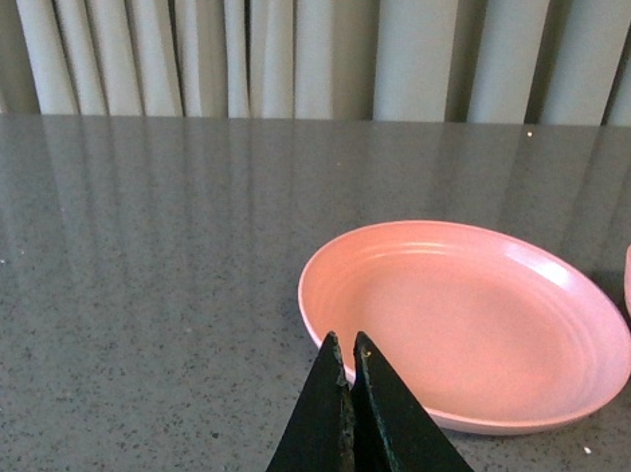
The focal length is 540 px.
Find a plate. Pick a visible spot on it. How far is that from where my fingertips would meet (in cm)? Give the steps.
Where the fingertips would meet: at (334, 340), depth ≈ 10.2 cm
Plate: at (500, 337), depth ≈ 33.5 cm
Forward = object depth − fingertip depth = 33.5 − 10.2 = 23.3 cm
Right of the fingertips ≈ 12.5 cm
Down from the fingertips ≈ 4.8 cm
Distance = √(forward² + right² + down²) = √(23.3² + 12.5² + 4.8²) = 26.9 cm
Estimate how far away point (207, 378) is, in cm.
30.5
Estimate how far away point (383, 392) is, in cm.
8.0
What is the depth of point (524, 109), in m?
0.713
